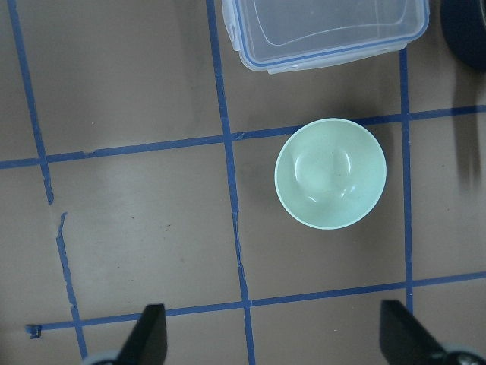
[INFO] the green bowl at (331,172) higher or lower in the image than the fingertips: higher
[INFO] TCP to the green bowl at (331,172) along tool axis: 0.324m
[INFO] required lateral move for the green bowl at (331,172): right
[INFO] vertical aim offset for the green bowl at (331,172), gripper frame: up by 0.035m
